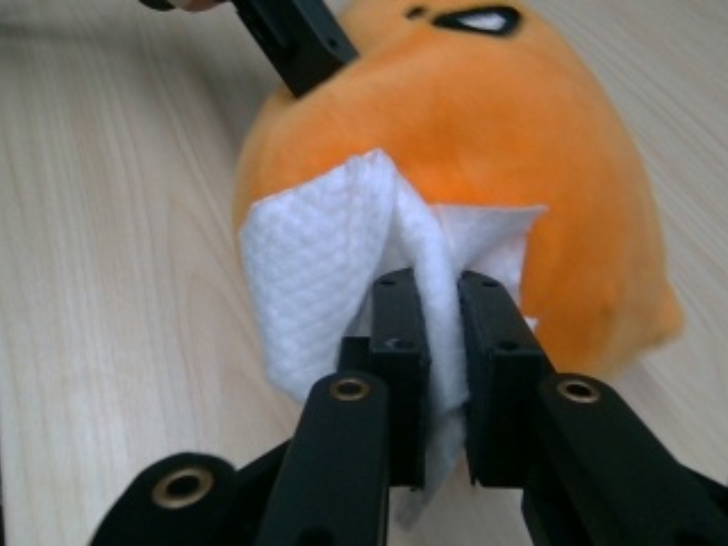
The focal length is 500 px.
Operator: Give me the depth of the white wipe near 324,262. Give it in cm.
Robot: 9.7 centimetres.
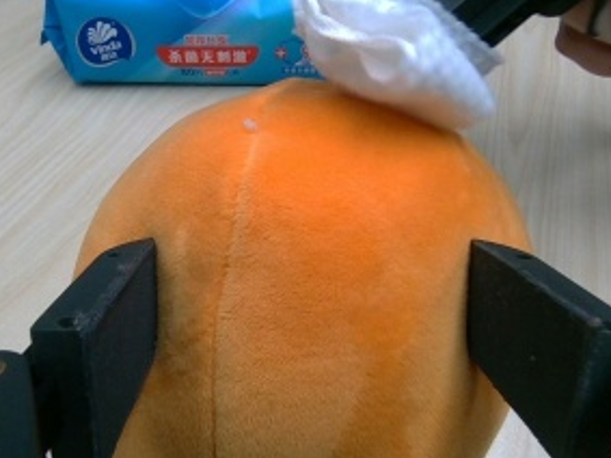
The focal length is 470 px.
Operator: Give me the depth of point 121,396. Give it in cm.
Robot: 7.0 centimetres.
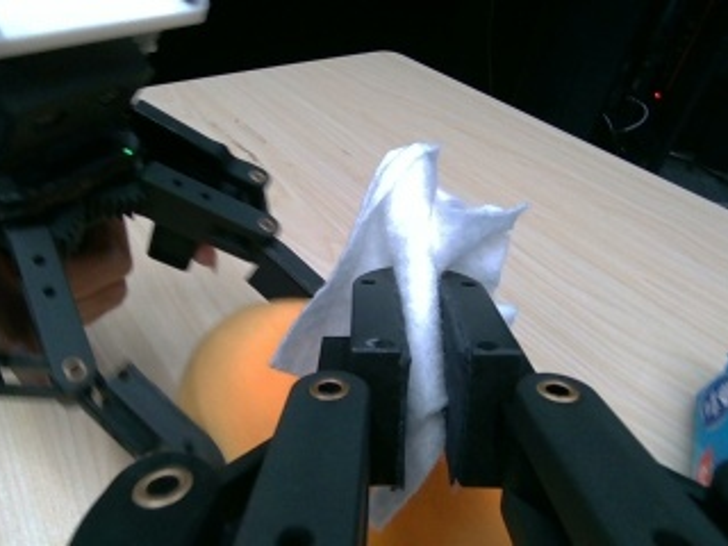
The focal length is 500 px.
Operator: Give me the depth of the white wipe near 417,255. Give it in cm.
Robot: 10.6 centimetres.
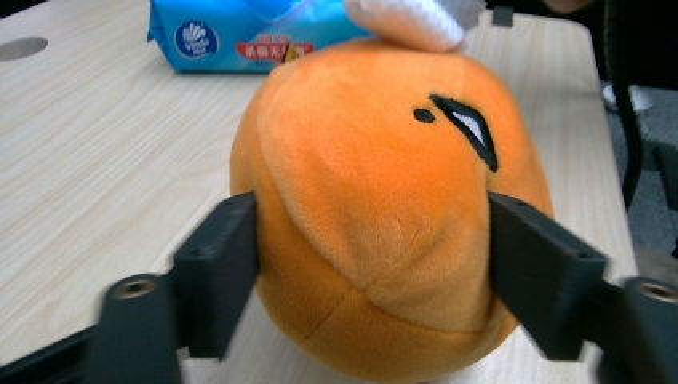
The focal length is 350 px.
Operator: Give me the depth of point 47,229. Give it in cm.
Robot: 19.1 centimetres.
